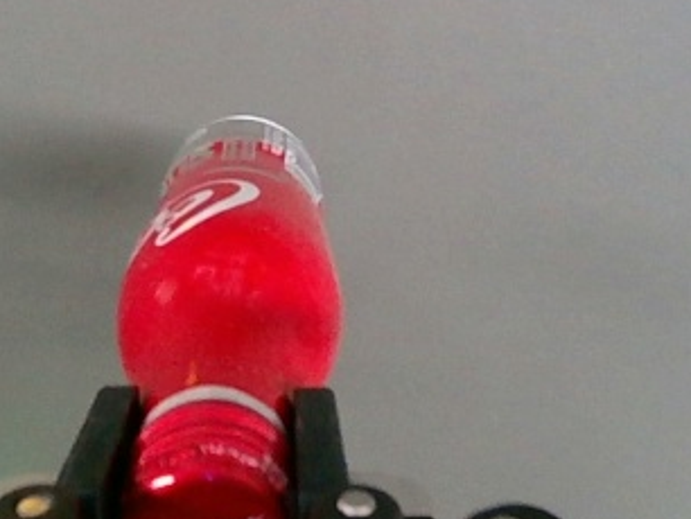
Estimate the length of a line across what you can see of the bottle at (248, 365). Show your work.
Actual span ≈ 3.9 cm
Edges: (125, 365), (330, 365)
Span in pixels = 330 − 125 = 205 px
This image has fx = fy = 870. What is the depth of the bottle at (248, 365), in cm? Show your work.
Depth = focal length × actual span / span in pixels = 870 × 3.9 / 205 = 16.6 cm
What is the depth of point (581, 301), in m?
0.56
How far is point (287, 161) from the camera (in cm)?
23.9
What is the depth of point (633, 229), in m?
0.55
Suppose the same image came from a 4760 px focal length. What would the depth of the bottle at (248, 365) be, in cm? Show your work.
Depth = focal length × actual span / span in pixels = 4760 × 3.9 / 205 = 90.6 cm
